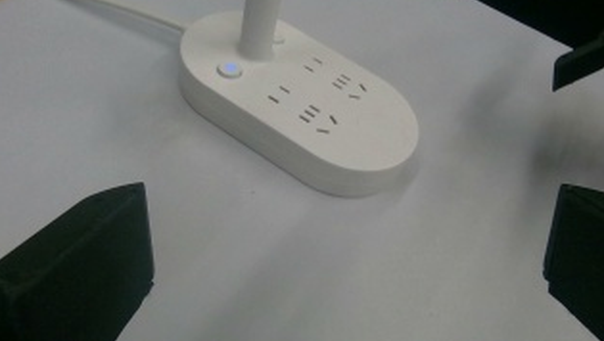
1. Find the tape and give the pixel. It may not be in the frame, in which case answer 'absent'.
absent
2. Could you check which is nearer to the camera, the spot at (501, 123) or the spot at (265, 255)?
the spot at (265, 255)
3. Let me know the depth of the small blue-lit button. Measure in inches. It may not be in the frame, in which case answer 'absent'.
around 10.8 inches
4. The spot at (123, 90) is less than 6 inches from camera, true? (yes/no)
no
